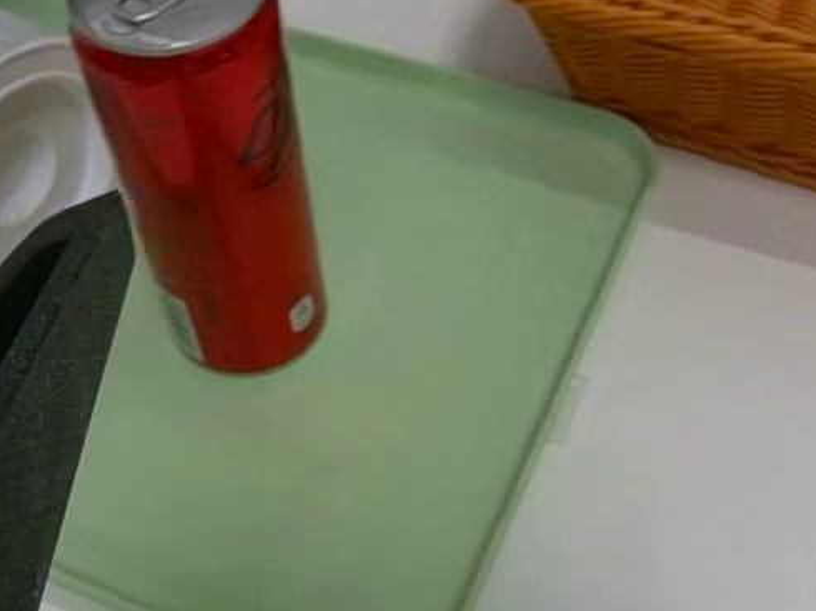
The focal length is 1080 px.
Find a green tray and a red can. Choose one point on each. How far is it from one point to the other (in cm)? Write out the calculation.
Green tray: pixel (293, 501), depth ≈ 35.0 cm
Red can: pixel (175, 19), depth ≈ 27.9 cm
Difference across the image ≈ 14.1 cm
Depth difference = 35.0 − 27.9 = 7.1 cm
Distance = √(difference across the image² + depth difference²) = √(14.1² + 7.1²) = 15.8 cm
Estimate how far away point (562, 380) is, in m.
0.38
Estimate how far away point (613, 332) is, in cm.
39.5
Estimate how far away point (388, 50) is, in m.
0.48
